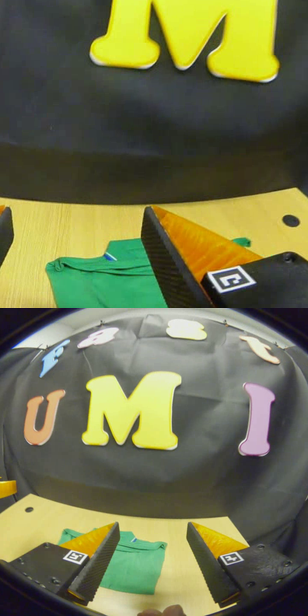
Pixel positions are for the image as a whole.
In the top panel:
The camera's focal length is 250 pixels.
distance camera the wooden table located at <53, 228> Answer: Around 42.0 cm.
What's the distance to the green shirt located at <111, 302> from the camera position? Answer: Around 31.0 cm.
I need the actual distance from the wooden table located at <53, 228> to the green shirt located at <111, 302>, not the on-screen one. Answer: Around 19.6 cm.
